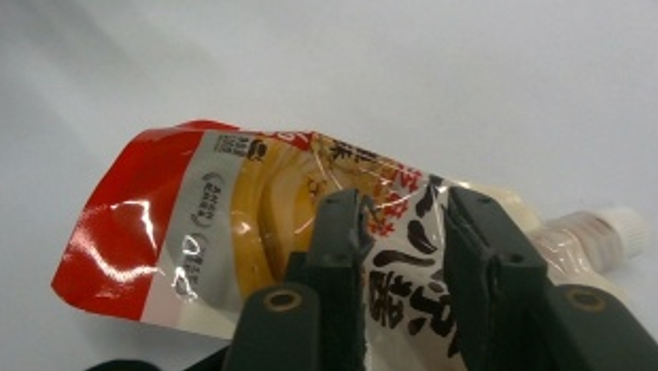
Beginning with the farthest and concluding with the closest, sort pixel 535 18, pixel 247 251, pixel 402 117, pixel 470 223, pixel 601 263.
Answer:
pixel 535 18 → pixel 402 117 → pixel 601 263 → pixel 247 251 → pixel 470 223

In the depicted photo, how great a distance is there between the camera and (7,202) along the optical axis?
174mm

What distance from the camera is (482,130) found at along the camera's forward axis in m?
0.176

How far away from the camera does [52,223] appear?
16.9 cm

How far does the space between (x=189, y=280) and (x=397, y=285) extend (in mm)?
50

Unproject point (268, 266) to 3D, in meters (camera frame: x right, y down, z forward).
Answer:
(-0.014, 0.019, 0.110)

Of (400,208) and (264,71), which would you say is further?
(264,71)

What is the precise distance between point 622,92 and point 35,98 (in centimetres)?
23.8

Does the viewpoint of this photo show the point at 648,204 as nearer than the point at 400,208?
No

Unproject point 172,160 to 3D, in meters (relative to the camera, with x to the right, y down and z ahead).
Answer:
(-0.044, -0.007, 0.135)

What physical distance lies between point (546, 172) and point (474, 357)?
111mm

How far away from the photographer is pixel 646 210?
0.519ft

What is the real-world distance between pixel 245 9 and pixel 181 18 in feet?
0.091

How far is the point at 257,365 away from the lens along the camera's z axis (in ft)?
0.188

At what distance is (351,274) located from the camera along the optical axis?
76 millimetres

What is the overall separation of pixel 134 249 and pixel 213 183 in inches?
1.08

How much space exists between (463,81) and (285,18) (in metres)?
0.083

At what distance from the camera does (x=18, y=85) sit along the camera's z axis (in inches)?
7.76

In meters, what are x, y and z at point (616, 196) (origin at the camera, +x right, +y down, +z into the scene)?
(0.106, 0.004, 0.161)

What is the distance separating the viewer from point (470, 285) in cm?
8.0

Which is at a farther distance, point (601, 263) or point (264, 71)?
point (264, 71)

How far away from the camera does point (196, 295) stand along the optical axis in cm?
10.9

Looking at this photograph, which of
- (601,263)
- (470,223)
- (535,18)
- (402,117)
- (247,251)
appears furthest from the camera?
(535,18)
